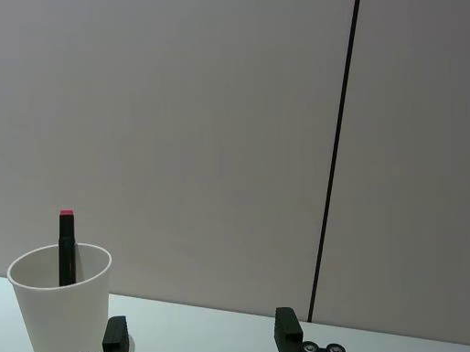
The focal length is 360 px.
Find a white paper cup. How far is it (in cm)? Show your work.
Location: (65, 317)
Opposite edges: (25, 325), (108, 296)
Size in pixels = sqrt((108 - 25)^2 + (325 - 296)^2) = 88 px
Physical size ≈ 7.3 cm
Depth = focal length * physical size / size in pixels = 360 * 7.3 / 88 = 29.9 cm
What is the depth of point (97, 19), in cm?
37.5
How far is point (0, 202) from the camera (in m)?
0.488
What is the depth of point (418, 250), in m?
0.379
